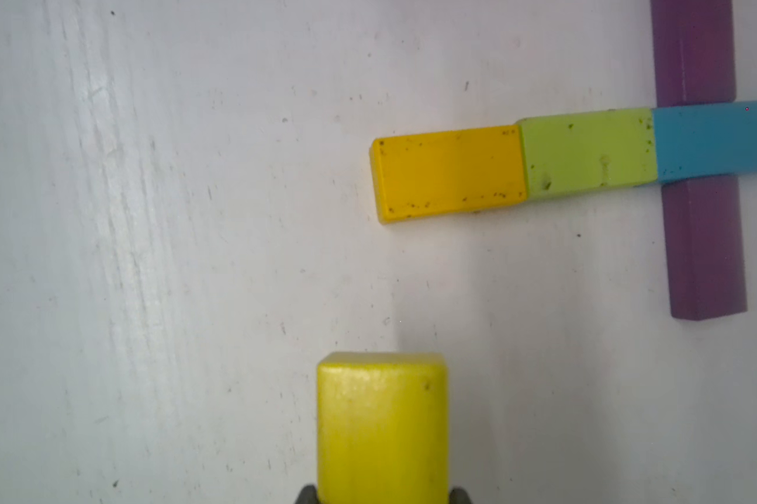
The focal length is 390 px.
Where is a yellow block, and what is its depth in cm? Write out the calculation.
Pixel: (383, 393)
Edges: (318, 495), (446, 495)
Size in pixels = 446 − 318 = 128 px
Physical size ≈ 2.7 cm
Distance = focal length × physical size ÷ size in pixels = 390 × 2.7 ÷ 128 = 8.2 cm
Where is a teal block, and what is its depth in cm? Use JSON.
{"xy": [746, 135], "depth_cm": 18.2}
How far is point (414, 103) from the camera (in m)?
0.165
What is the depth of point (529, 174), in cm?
15.9
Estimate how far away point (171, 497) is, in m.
0.150
